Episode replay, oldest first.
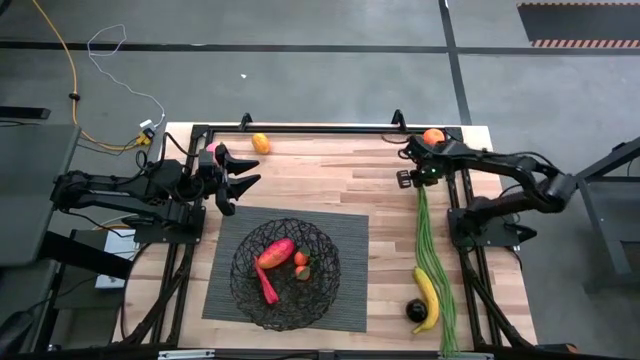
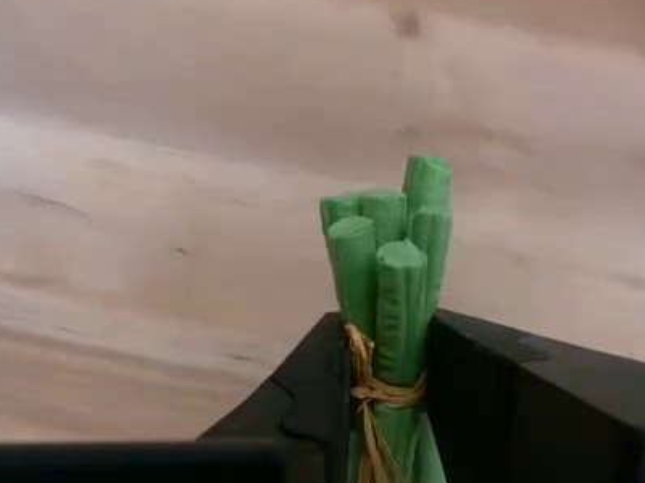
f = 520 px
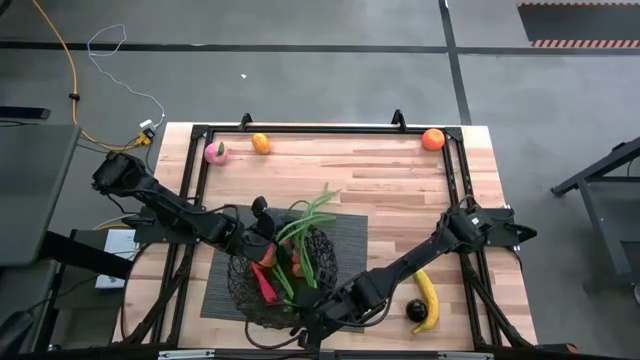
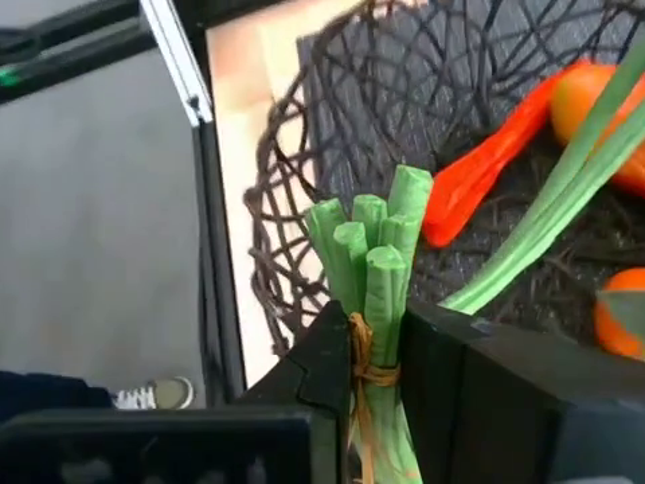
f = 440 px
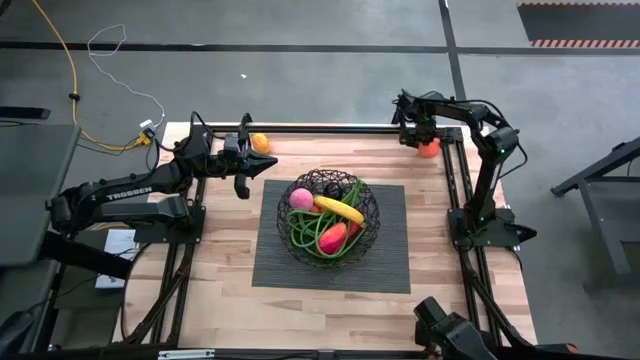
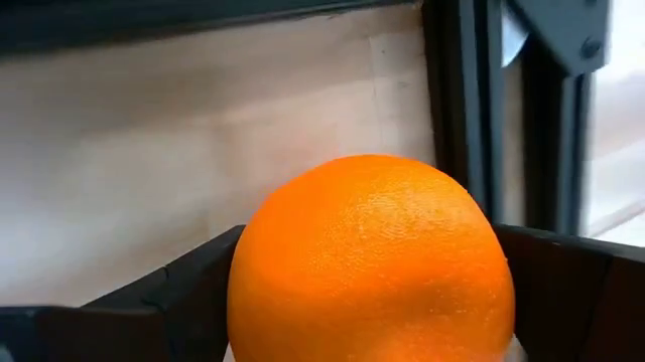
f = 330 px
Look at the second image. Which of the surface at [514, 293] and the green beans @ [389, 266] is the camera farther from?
surface at [514, 293]
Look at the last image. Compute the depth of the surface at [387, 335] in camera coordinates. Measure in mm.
68
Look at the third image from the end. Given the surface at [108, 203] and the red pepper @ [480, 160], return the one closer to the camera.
red pepper @ [480, 160]
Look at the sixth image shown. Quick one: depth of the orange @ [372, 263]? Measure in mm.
69
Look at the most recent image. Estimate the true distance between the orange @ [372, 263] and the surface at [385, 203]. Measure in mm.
13
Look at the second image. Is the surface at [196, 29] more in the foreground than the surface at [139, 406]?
Yes
